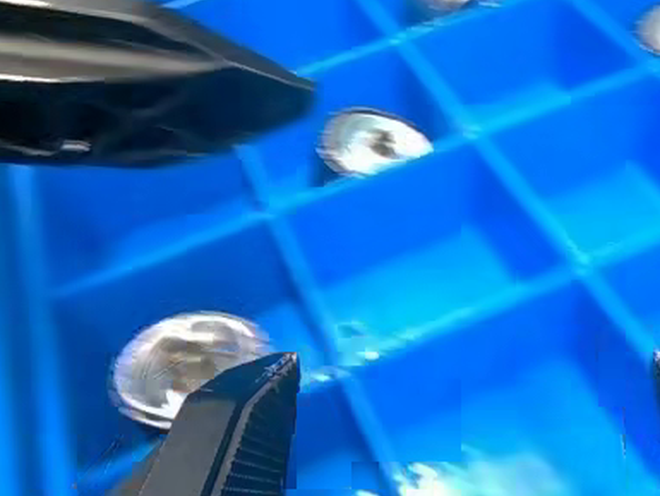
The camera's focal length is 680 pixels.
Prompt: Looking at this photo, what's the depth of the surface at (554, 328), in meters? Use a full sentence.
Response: The range from the camera to the surface at (554, 328) is 0.146 m.

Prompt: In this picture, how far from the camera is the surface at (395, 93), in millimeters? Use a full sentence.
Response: The surface at (395, 93) lies at roughly 202 mm from the camera.

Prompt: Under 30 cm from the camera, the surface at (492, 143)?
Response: yes

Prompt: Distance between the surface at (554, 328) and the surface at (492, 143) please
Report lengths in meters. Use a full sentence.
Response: The direct distance between the surface at (554, 328) and the surface at (492, 143) works out to 0.051 m.

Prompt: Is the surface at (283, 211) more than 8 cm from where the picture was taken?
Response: yes

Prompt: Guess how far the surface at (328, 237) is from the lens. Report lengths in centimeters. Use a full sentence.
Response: The distance between the lens and the surface at (328, 237) is 17.0 cm.

